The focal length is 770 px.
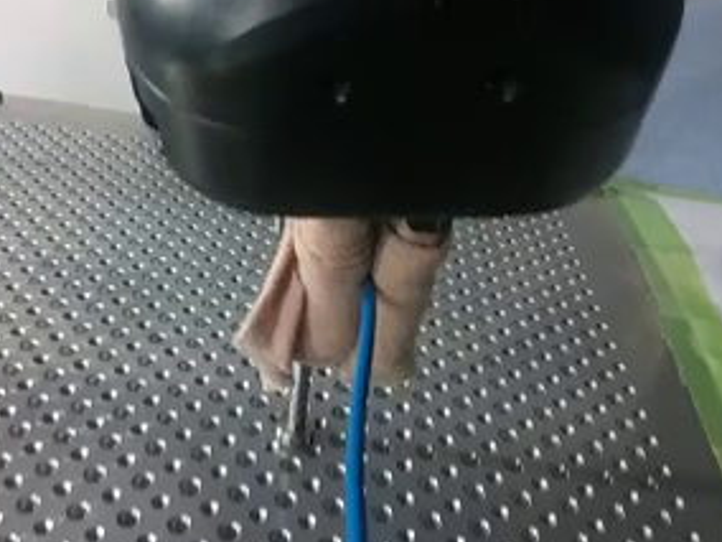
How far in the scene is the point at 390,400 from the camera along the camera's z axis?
38.1 cm

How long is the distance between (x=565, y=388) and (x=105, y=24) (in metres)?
0.908

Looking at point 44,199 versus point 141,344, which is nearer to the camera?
point 141,344

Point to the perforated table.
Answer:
(19, 342)

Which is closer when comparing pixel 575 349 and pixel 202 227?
pixel 575 349

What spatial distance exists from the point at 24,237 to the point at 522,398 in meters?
0.312

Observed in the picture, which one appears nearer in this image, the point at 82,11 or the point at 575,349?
the point at 575,349

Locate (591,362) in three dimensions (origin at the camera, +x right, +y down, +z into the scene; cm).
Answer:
(12.6, 5.1, 43.5)

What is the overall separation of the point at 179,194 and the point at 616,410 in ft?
1.077

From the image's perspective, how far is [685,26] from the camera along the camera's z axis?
1002 millimetres

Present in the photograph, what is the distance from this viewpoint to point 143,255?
1.546ft

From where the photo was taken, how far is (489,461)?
353 mm

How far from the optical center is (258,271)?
47.5cm

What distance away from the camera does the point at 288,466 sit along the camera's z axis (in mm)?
337

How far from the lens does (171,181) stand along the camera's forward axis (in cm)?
57.0

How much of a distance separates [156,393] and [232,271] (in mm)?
124

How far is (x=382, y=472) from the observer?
13.33 inches

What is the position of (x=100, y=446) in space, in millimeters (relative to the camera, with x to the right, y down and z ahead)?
(-113, 76, 328)
